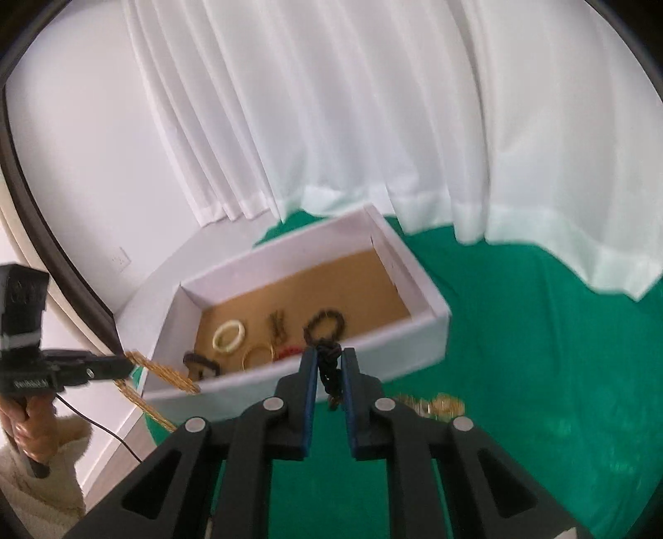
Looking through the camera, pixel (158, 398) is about 29.5 cm away.
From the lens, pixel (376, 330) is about 39.4 cm away.
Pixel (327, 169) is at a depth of 62.8 cm.
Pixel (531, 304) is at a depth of 31.6 cm.
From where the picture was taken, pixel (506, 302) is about 34.0 cm away.
